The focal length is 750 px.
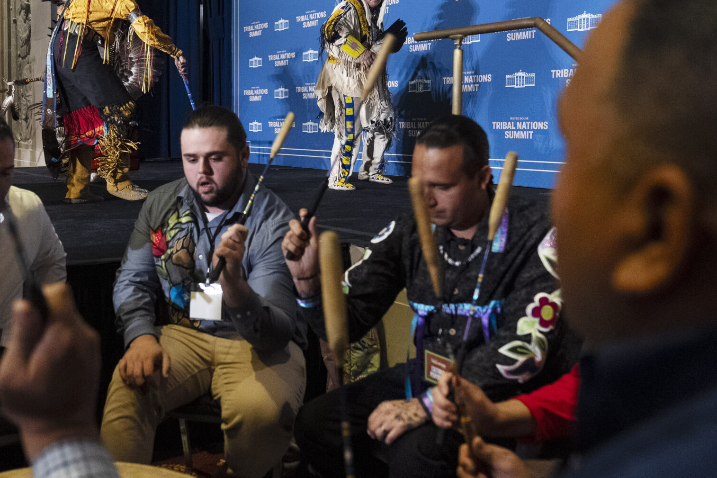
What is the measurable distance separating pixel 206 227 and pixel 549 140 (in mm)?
3301

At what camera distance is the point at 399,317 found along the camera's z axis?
289 centimetres

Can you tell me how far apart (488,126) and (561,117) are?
5066mm

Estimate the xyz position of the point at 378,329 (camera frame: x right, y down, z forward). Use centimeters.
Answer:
(7, 34, 292)

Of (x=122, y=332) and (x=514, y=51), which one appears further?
(x=514, y=51)

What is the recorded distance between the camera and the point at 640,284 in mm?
585

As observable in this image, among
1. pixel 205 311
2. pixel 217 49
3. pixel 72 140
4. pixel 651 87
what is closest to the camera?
pixel 651 87

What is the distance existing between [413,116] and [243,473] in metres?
4.51

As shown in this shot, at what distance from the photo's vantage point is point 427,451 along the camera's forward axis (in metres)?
1.90

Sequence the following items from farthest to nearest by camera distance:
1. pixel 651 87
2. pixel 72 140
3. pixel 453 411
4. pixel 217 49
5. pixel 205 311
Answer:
pixel 217 49
pixel 72 140
pixel 205 311
pixel 453 411
pixel 651 87

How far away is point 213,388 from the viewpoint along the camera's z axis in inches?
97.0

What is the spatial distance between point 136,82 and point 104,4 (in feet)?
1.86

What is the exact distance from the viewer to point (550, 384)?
78.8 inches

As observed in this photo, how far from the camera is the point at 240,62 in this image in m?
8.26

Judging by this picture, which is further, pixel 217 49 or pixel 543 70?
pixel 217 49

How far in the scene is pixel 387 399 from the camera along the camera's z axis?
2.29 metres

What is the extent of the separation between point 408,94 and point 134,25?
2418mm

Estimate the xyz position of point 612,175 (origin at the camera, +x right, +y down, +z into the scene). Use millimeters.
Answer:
(189, -48, 595)

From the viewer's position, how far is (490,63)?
5588 mm

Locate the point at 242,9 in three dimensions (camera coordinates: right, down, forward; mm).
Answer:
(-1290, -2564, 8192)

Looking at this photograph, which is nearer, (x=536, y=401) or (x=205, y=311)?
(x=536, y=401)

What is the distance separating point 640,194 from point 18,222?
2203 millimetres

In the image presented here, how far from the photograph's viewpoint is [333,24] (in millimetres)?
6020
